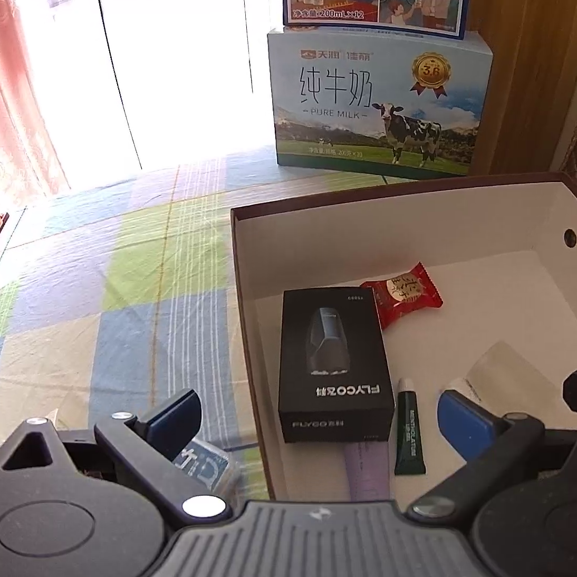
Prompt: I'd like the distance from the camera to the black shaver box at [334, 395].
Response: The camera is 265 millimetres from the black shaver box at [334, 395].

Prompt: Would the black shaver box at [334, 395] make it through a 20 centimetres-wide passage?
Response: Yes

